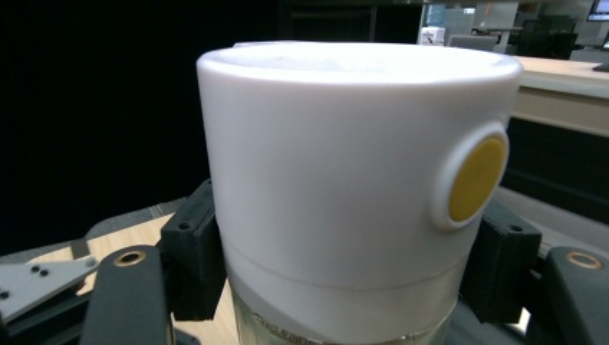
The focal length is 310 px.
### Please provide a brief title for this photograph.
White-Topped Container Between Gripper Fingers

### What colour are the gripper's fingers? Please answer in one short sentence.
The gripper's fingers are black.

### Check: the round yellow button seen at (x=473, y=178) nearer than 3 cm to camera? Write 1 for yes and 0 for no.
0

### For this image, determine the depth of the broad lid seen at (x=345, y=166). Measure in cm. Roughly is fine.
5 cm

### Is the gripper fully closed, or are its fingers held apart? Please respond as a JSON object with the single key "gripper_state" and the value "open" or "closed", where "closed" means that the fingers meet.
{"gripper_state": "open"}

